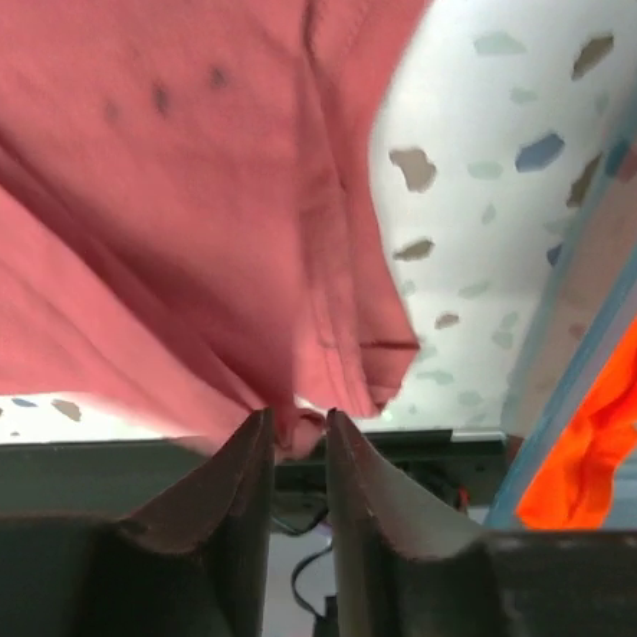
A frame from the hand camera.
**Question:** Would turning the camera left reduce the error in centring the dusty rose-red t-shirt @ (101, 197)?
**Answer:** yes

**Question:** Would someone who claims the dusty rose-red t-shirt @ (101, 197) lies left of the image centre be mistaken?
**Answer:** no

